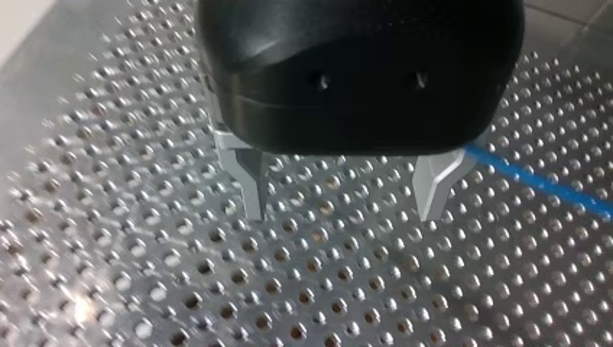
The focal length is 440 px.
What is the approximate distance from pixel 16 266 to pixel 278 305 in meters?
0.141

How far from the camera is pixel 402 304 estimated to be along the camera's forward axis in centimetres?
26.4

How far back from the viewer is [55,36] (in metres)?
0.310

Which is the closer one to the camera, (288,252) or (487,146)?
(288,252)

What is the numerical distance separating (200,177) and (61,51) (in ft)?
0.451

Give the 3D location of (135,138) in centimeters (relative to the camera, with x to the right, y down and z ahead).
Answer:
(-11.4, -3.2, 28.5)

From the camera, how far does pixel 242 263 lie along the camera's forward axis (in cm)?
25.8

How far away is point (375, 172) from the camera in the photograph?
0.999 feet

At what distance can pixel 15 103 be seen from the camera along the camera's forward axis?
11.01 inches

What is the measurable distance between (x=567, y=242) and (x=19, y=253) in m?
0.343

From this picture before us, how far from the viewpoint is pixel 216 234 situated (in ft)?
0.874

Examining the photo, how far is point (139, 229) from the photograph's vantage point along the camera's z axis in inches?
10.10

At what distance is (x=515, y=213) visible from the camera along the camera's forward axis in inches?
12.18

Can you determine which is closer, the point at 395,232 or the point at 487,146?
the point at 395,232

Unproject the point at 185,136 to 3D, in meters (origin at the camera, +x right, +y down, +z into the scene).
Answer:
(-0.084, -0.034, 0.292)

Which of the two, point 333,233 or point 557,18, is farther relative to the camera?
point 557,18

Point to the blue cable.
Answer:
(539,180)

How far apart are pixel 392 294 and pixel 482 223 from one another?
0.283 feet
